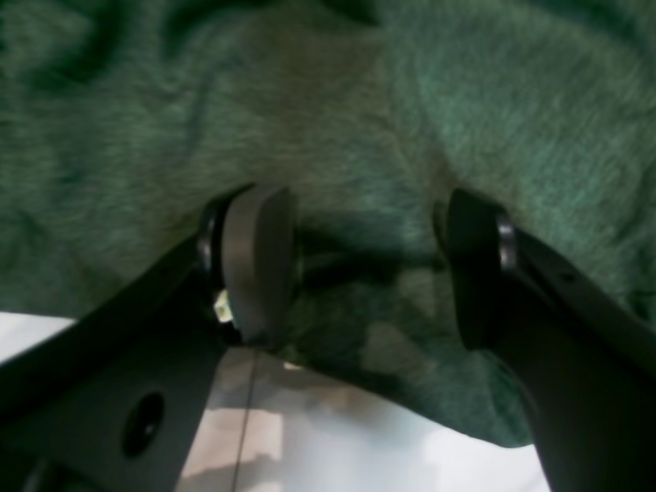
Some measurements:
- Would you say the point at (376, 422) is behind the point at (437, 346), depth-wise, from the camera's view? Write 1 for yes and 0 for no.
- 1
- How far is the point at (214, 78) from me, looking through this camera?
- roughly 4.6 in
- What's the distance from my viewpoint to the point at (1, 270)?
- roughly 5.5 in
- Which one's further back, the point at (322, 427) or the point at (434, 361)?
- the point at (322, 427)
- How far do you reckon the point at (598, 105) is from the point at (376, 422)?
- roughly 5.7 in
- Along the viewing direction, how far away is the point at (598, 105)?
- roughly 4.3 in
